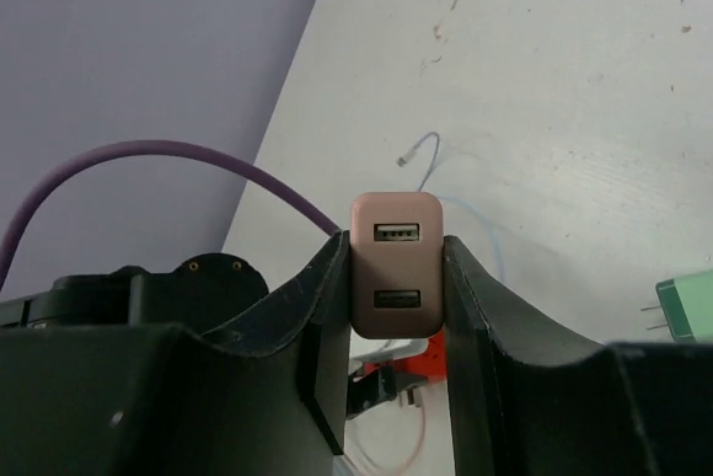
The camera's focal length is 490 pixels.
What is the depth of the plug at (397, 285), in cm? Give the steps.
Physical size ≈ 3.9 cm
Opposite edges: (397, 192), (397, 337)
Apparent size = 337 - 192 = 145 px
Distance from the camera = focal length * physical size / apparent size = 490 * 3.9 / 145 = 13.2 cm
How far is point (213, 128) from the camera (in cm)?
76.4
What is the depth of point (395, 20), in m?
0.61
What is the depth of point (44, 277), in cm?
67.6
